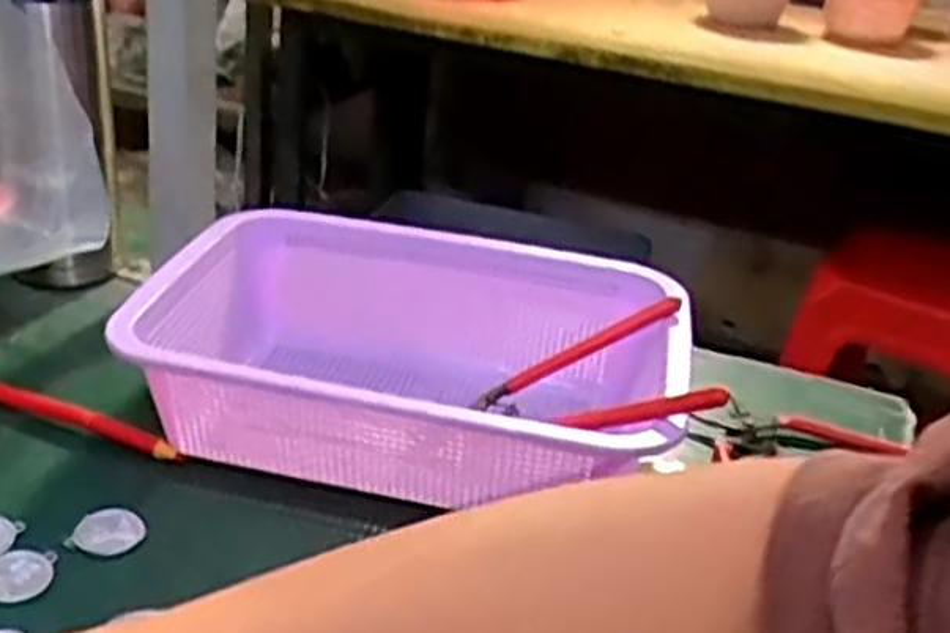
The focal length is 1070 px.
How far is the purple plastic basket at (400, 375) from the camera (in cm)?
54.9
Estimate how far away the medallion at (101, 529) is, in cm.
48.1
